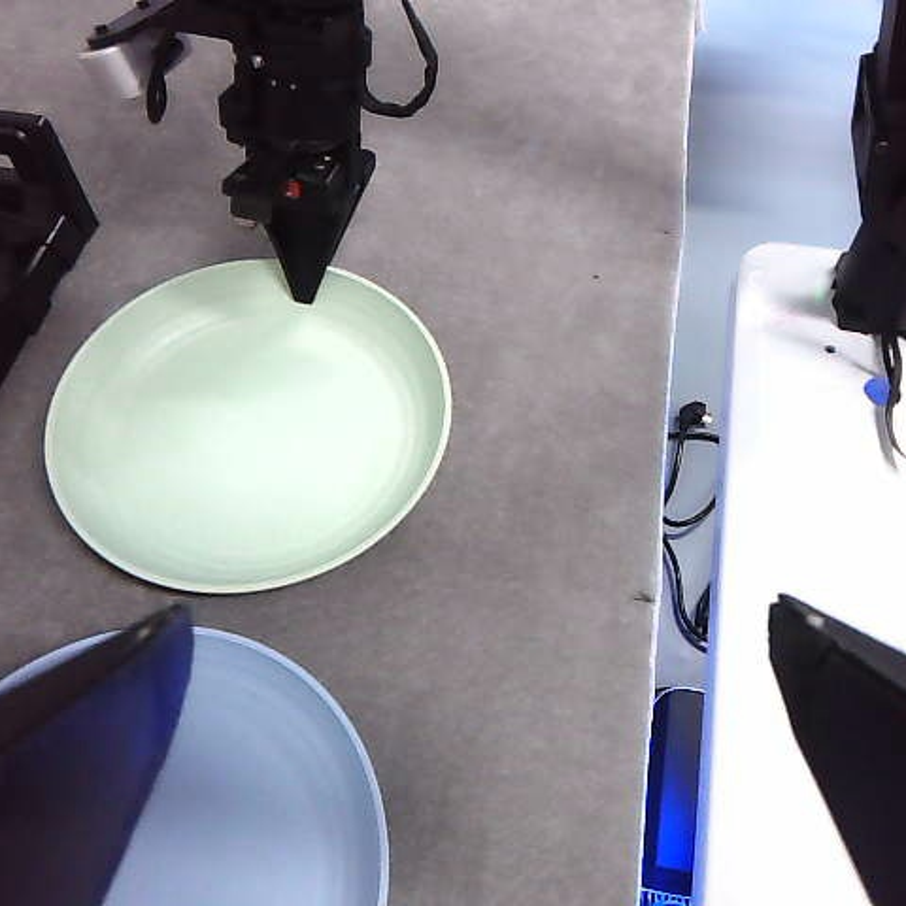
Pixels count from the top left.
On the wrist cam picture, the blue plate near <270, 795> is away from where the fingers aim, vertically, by 18.5 cm down.
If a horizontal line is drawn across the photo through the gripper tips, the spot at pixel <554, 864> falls below it.
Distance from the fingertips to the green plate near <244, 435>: 34.3 cm.
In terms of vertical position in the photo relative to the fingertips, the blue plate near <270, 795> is further down.
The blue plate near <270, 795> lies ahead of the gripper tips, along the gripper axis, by 16.9 cm.
